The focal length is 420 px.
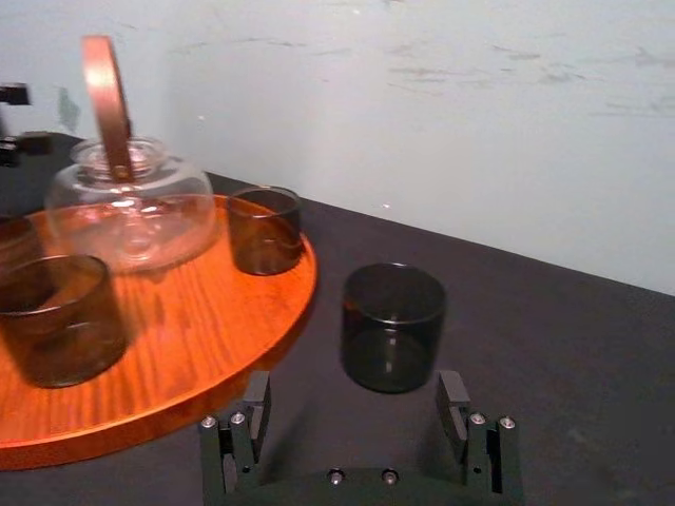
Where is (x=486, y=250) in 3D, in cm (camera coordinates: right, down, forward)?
(15.0, -0.9, 42.4)

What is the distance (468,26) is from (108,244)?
362 mm

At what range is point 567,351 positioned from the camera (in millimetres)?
298

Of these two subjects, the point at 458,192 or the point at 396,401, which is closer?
the point at 396,401

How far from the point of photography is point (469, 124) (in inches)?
15.75

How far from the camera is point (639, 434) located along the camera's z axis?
0.781 ft

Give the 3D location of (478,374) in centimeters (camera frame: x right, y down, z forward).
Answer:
(9.2, 7.7, 27.6)

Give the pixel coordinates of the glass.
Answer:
(391,327)

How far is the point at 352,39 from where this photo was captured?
425 mm

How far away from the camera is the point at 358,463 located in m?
0.221

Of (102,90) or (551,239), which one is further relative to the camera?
(551,239)

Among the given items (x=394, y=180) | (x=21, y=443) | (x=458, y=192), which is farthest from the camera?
(x=394, y=180)

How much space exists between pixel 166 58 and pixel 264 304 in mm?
433

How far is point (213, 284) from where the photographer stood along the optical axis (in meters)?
0.355

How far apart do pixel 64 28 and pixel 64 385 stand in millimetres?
658

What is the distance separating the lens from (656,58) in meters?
0.312

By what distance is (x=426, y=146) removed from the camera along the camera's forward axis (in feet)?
1.415

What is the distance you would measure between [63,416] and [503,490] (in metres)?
0.237
